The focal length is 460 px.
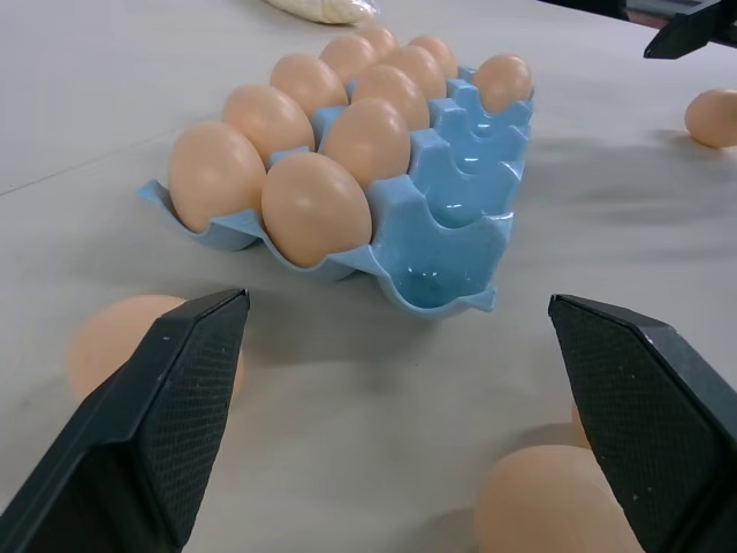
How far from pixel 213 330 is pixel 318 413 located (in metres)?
0.072

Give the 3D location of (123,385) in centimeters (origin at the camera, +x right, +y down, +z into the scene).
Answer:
(-3.4, 1.5, 6.3)

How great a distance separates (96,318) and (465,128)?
0.672ft

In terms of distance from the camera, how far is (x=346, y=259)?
155 mm

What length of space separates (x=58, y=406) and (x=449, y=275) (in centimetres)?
13.9

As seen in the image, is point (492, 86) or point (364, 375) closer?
point (364, 375)

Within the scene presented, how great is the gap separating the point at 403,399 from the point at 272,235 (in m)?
0.075

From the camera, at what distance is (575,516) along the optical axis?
97 millimetres

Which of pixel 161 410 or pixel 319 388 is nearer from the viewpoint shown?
pixel 161 410

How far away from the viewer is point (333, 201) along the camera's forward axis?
164 millimetres

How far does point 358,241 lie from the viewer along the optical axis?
0.545ft

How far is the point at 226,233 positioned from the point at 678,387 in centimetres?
15.5

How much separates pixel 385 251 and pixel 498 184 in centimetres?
7.2

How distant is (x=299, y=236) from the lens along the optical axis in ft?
0.533

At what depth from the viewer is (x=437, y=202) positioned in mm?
206

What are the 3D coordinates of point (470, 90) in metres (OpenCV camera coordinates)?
(0.067, -0.121, 0.292)

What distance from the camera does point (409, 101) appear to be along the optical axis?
22.9 cm

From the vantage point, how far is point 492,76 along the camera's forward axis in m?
0.298

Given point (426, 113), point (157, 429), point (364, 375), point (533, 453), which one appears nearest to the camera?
point (157, 429)

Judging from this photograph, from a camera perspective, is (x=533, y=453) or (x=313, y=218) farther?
(x=313, y=218)

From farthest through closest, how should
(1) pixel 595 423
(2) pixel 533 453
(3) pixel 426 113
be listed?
(3) pixel 426 113 > (2) pixel 533 453 > (1) pixel 595 423

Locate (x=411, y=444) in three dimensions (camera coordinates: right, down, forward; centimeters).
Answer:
(1.4, 5.1, 13.9)

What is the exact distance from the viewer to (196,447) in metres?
0.073
